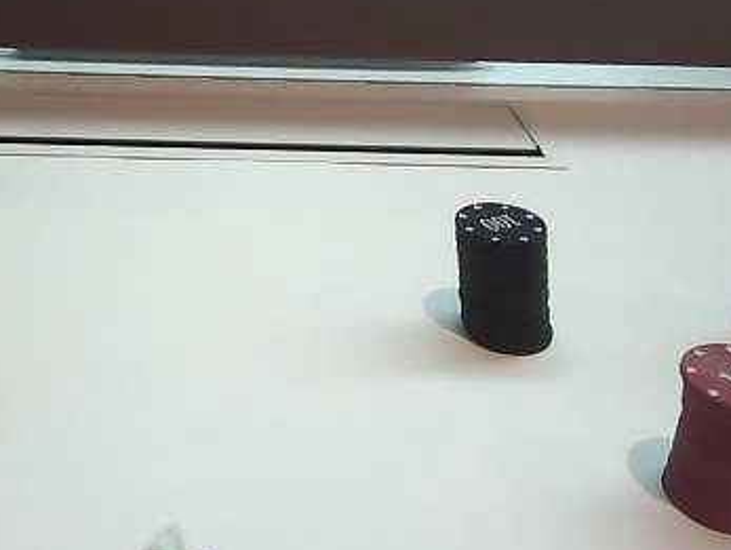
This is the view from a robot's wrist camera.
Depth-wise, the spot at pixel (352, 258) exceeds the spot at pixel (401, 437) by 117 mm.
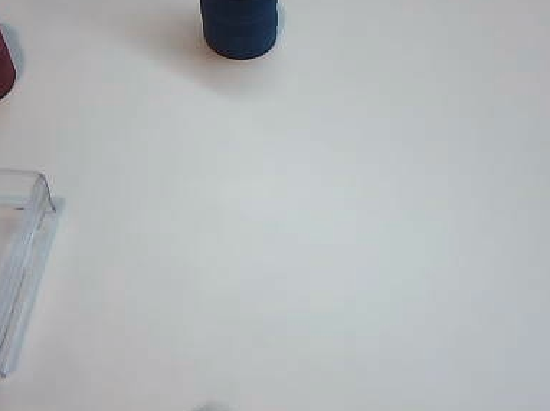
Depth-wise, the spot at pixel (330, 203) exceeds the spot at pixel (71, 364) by 42 mm.
